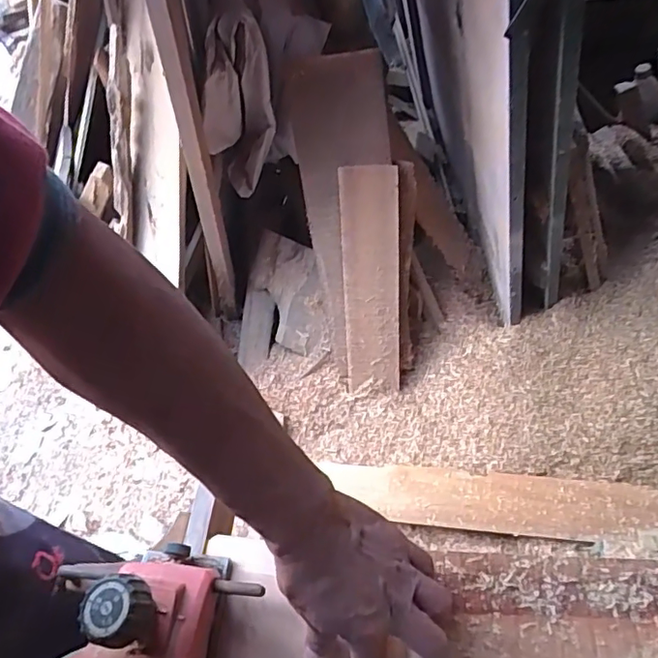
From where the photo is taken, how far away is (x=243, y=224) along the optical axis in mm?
1346

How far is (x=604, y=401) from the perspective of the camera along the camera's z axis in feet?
3.418

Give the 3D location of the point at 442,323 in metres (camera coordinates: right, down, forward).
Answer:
(0.259, -0.012, 1.235)

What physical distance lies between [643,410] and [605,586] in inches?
27.04

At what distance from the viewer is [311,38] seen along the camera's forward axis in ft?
3.337

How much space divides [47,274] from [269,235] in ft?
3.239

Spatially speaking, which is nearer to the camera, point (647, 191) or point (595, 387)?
point (595, 387)

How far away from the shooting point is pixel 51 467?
4.011ft

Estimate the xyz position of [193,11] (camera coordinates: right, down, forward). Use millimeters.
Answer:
(-300, -701, 1194)

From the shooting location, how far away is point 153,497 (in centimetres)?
117.3

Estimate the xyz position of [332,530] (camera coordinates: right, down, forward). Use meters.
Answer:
(0.002, 0.127, 0.342)

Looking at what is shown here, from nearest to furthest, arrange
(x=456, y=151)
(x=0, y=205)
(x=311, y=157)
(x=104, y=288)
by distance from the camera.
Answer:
1. (x=0, y=205)
2. (x=104, y=288)
3. (x=311, y=157)
4. (x=456, y=151)

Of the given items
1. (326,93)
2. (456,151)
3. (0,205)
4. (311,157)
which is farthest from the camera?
(456,151)

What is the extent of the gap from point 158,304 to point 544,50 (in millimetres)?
547

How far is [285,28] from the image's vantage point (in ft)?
3.336

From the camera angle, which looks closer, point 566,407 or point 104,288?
point 104,288

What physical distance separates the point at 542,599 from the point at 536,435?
70.5cm

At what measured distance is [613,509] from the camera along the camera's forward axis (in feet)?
3.334

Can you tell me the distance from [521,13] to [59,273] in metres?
0.533

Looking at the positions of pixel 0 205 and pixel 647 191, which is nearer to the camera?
pixel 0 205

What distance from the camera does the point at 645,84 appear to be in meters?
1.320

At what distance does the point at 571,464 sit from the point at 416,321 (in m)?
0.456

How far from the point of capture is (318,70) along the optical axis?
98.2 centimetres
